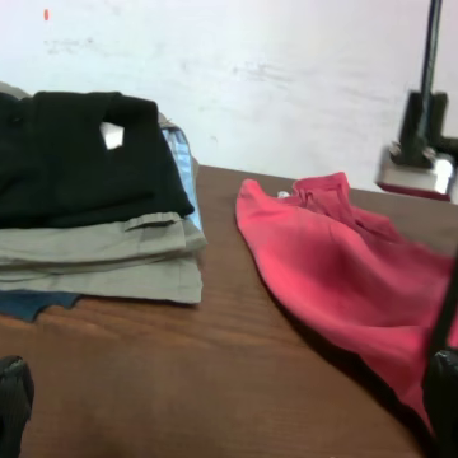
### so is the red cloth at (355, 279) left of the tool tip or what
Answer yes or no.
No

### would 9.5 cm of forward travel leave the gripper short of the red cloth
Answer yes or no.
Yes

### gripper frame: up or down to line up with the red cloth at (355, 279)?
Down

